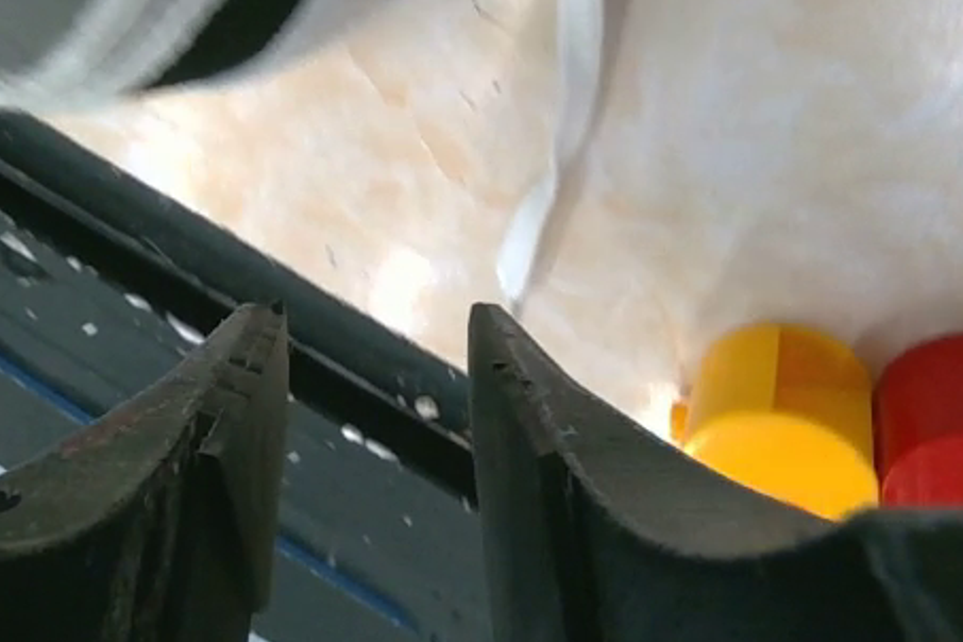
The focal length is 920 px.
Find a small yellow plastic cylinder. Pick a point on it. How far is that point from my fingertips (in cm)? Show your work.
Where the fingertips would meet: pixel (371, 320), depth ≈ 14.9 cm
Small yellow plastic cylinder: pixel (774, 411), depth ≈ 17.9 cm
Forward = object depth - fingertip depth = 17.9 - 14.9 = 3.0 cm
Right of the fingertips ≈ 7.8 cm
Down from the fingertips ≈ 2.2 cm
Distance = sqrt(forward^2 + right^2 + down^2) = sqrt(3.0^2 + 7.8^2 + 2.2^2) = 8.6 cm
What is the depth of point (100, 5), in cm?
13.4
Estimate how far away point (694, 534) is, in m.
0.061
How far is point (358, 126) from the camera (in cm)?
22.2
